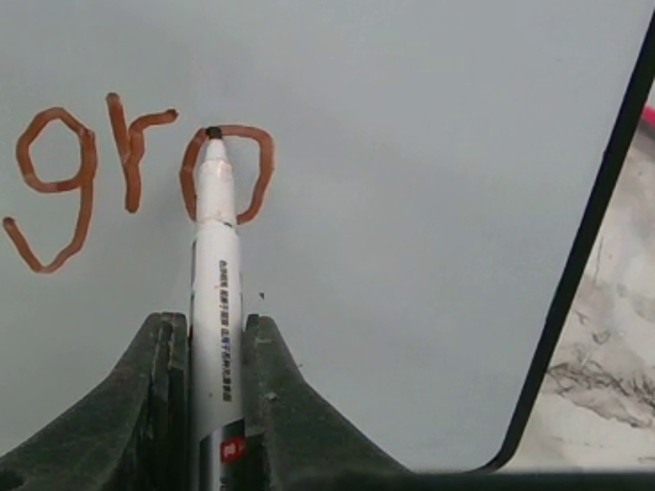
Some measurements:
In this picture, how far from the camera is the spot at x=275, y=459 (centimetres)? 7.8 centimetres
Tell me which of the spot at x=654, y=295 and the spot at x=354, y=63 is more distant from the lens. The spot at x=654, y=295
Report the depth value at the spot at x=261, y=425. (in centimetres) 9.0 centimetres
